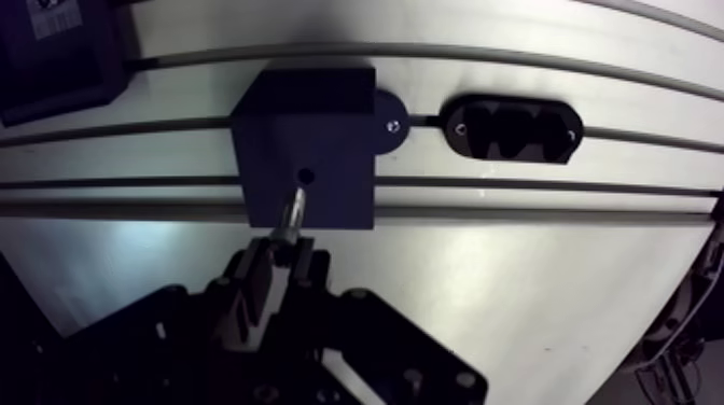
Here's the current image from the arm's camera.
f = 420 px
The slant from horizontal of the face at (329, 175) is 2°.
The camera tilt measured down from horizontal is 55°.
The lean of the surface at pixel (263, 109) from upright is 6°.
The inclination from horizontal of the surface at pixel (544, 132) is 69°.
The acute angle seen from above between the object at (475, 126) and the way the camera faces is 76°.
